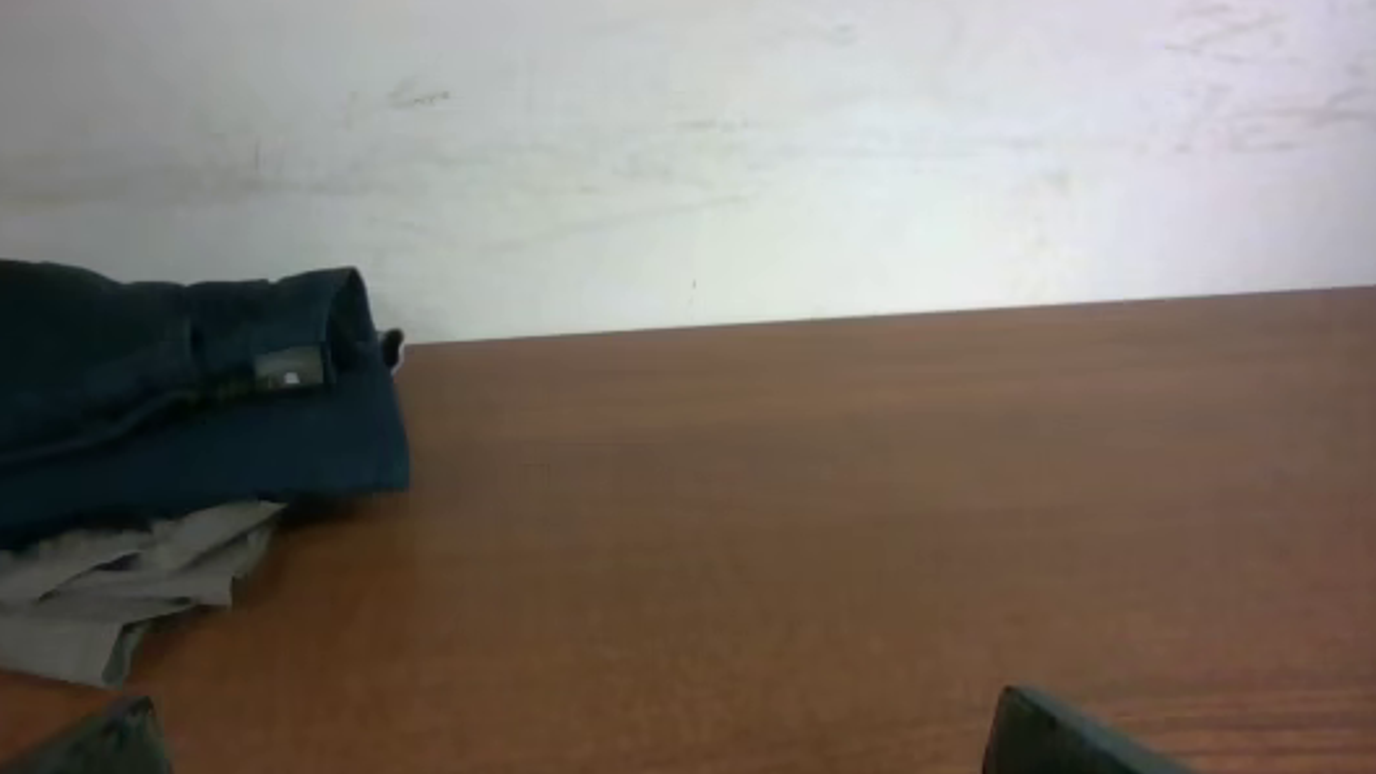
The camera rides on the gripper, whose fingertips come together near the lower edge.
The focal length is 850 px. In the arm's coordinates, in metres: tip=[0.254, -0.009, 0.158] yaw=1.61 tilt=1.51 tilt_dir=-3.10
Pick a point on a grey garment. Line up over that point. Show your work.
Grey garment: pixel (45, 608)
Spot straight below the gripper: below the picture
Gap right in the picture ≈ -0.226 m
Gap up in the picture ≈ 0.200 m
Picture right, in the arm's axes = (cos(yaw), sin(yaw)) = (cos(1.61), sin(1.61)) = (-0.039, 0.999)
Picture up, in the arm's axes = (-sin(yaw), cos(yaw)) = (-0.999, -0.039)
Move = gap right × picture right + gap up × picture up = -0.226 × (-0.039, 0.999) + 0.200 × (-0.999, -0.039) = (-0.191, -0.234) m
Target = tip + move = (0.254, -0.009) + (-0.191, -0.234) = (0.063, -0.243) m
Length of the move = √((-0.191)² + (-0.234)²) = 0.302 m
Lined up before the move (within 0.02 m)? 0.302 ≥ 0.02, so no
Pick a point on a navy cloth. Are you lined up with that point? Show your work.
Navy cloth: pixel (69, 405)
Spot straight below the gripper: below the picture
Gap right in the picture ≈ -0.228 m
Gap up in the picture ≈ 0.260 m
Picture right, in the arm's axes = (cos(yaw), sin(yaw)) = (cos(1.61), sin(1.61)) = (-0.039, 0.999)
Picture up, in the arm's axes = (-sin(yaw), cos(yaw)) = (-0.999, -0.039)
Move = gap right × picture right + gap up × picture up = -0.228 × (-0.039, 0.999) + 0.260 × (-0.999, -0.039) = (-0.251, -0.238) m
Target = tip + move = (0.254, -0.009) + (-0.251, -0.238) = (0.003, -0.247) m
Length of the move = √((-0.251)² + (-0.238)²) = 0.346 m
Lined up (within 0.02 m)? 0.346 ≥ 0.02, so no
